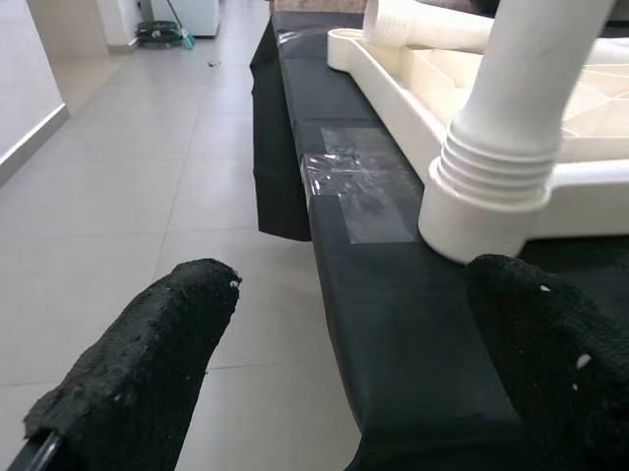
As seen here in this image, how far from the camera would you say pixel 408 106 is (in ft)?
0.964

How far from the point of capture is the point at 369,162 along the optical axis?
0.305 m

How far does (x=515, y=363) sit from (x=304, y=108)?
0.343m

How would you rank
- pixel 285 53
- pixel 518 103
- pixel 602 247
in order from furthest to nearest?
pixel 285 53 > pixel 602 247 > pixel 518 103

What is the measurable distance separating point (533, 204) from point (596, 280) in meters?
0.060

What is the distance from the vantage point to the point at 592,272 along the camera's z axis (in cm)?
20.9

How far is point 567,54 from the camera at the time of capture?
151mm

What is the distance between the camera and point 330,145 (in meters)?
0.327

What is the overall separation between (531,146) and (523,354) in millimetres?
122

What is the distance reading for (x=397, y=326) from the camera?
0.184 meters

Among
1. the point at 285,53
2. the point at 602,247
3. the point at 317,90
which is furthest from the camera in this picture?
the point at 285,53

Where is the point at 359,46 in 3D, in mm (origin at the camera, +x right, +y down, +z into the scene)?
(47, -196, 414)

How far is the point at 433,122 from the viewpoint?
27.3 centimetres

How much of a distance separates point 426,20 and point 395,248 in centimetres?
29.7

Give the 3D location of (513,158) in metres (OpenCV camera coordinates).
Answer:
(0.086, -0.033, 0.172)

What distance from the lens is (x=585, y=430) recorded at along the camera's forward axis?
6.3 cm

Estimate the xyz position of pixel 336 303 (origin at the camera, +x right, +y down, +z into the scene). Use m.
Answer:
(0.010, 0.033, 0.194)

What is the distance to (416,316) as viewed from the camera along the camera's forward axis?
0.189 metres

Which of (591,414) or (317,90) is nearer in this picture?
(591,414)

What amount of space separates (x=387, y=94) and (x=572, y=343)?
30.7 cm

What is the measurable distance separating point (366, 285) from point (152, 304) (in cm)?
14.1

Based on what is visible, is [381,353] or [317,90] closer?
[381,353]

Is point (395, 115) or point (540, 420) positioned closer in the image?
point (540, 420)
